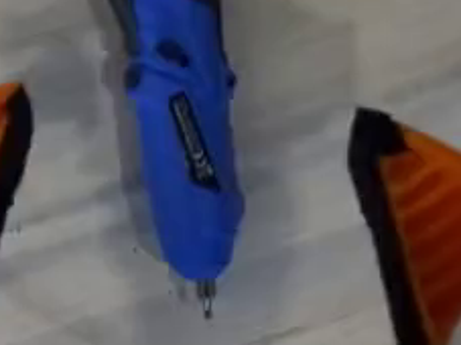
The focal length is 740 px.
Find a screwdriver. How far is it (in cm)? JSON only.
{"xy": [179, 80], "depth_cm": 34.7}
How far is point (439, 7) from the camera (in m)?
0.415
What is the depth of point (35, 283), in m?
0.386
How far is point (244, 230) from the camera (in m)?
0.406
